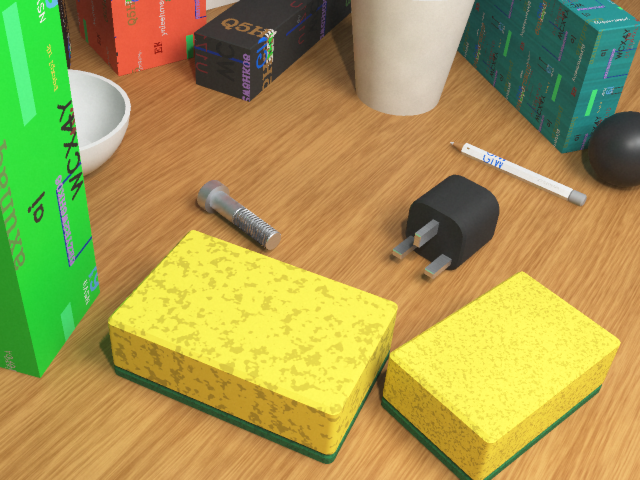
The depth at the pencil at (521, 173) is 54 cm.
From where the picture was taken, the sponge at (497, 376) is about 37 cm away.
From the bolt at (236, 214) to the pencil at (521, 173) it is 19 cm.
How much farther the plug at (449, 224) is than the point at (35, 35) from the camera: 13 cm.
Measured from the camera, the closer of the point at (543, 67) and the bolt at (236, 214) is the bolt at (236, 214).
